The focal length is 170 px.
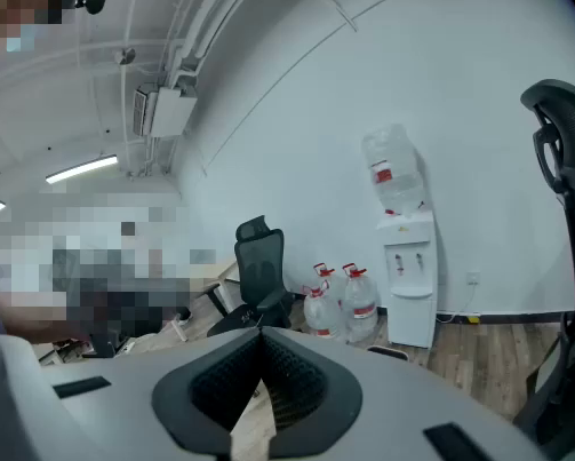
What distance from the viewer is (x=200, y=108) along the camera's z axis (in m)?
2.101

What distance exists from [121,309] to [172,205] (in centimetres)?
434.5

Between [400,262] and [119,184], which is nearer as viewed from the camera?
[400,262]

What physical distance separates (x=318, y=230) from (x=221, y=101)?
195.1 centimetres

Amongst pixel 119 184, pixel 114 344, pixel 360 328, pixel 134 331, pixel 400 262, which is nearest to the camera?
pixel 114 344

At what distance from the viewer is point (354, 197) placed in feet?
4.055

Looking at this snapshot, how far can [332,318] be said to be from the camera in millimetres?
1078

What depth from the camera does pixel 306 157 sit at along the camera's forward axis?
1383 millimetres

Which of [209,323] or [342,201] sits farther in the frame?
[209,323]

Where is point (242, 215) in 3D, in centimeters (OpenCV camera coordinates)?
(-59.0, -20.4, 224.5)

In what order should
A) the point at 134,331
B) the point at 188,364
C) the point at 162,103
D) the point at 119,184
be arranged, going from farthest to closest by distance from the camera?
the point at 119,184 > the point at 162,103 > the point at 134,331 > the point at 188,364

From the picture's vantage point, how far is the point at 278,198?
1.735m

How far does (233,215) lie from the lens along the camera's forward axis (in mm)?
2401

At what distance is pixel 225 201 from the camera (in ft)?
7.996

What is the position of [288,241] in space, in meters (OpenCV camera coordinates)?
(0.013, 0.121, 1.829)

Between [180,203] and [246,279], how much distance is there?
342.8 centimetres

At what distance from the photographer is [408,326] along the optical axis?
0.893m

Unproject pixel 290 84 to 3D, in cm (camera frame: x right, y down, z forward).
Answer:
(6.3, -120.8, 121.3)

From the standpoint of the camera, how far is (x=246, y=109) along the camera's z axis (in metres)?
1.598

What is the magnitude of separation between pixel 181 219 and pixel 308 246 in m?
3.427

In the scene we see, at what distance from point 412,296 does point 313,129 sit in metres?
1.303

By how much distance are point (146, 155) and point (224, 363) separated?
13.220 ft
